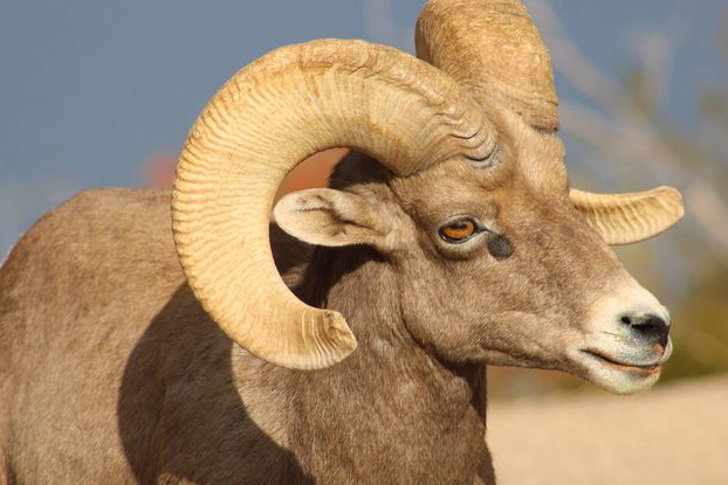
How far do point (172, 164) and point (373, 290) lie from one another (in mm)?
38369

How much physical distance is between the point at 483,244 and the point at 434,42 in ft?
5.04

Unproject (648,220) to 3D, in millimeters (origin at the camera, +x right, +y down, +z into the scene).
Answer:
(1155, -90, 11127)

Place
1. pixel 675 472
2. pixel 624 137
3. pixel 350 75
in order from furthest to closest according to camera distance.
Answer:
pixel 624 137 → pixel 675 472 → pixel 350 75

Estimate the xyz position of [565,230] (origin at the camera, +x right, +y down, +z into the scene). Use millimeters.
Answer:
(672, -39, 9148)

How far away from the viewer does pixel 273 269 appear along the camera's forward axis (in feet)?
29.7

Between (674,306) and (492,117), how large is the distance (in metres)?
35.1

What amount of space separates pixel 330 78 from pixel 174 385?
5.51 ft

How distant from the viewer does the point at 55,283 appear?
11.7m

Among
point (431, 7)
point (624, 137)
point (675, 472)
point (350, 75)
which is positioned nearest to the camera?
point (350, 75)

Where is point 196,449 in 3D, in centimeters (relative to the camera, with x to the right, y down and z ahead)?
(-60, 74, 981)

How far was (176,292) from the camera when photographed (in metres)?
10.9

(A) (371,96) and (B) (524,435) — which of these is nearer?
(A) (371,96)

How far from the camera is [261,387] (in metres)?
9.91

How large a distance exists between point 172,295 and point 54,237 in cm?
116

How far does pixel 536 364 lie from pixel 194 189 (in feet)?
4.29

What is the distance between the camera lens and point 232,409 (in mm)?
9844

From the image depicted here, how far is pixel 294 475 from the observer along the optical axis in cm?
954

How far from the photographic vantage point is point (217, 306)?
8.84 m

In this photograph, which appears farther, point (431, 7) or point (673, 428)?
point (673, 428)

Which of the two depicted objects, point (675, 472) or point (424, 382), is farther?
point (675, 472)

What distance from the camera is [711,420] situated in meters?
28.1

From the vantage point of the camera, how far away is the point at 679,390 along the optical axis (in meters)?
32.5
